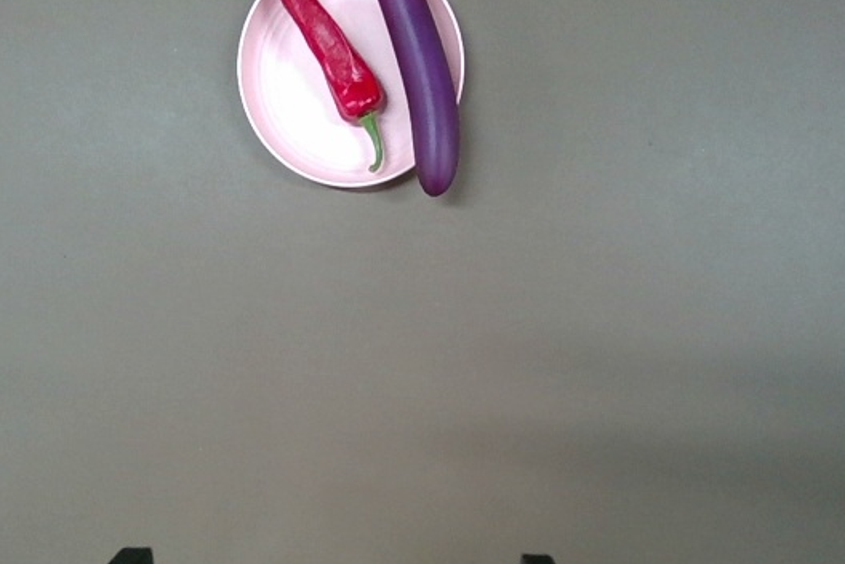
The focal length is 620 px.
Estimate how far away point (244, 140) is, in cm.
57.9
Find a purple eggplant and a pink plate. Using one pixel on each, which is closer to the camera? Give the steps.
Purple eggplant: at (415, 39), depth ≈ 49.5 cm
Pink plate: at (284, 92), depth ≈ 56.3 cm
Compare the depths: 49.5 < 56.3
Closer: purple eggplant
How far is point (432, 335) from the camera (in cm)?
60.8
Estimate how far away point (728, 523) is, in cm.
63.4
